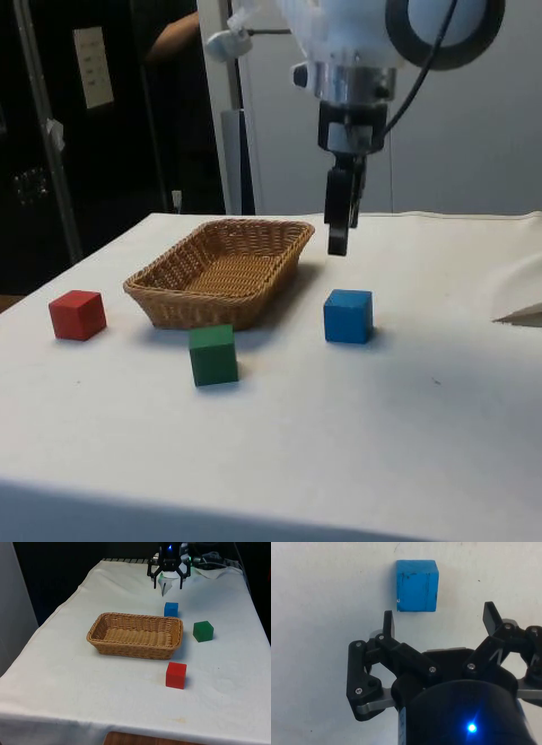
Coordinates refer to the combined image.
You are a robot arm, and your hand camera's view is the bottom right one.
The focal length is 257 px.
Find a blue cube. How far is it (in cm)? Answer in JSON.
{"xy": [417, 585], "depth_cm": 30.1}
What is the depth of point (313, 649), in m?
0.411
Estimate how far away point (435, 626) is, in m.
0.388
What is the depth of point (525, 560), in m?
0.336
